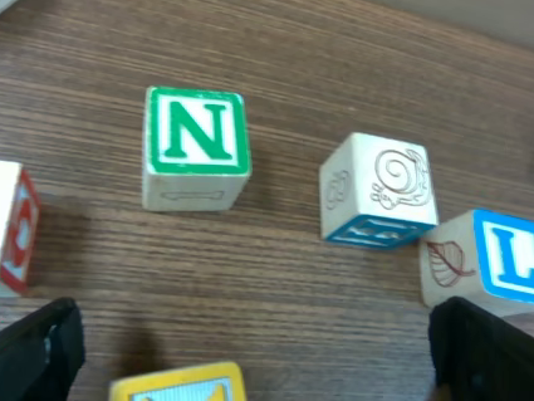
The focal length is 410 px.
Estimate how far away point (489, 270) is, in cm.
13.2
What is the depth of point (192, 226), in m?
0.14
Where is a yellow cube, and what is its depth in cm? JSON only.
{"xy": [207, 382], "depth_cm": 9.4}
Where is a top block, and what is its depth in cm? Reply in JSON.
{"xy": [196, 157], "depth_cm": 11.9}
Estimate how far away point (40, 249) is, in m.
0.12
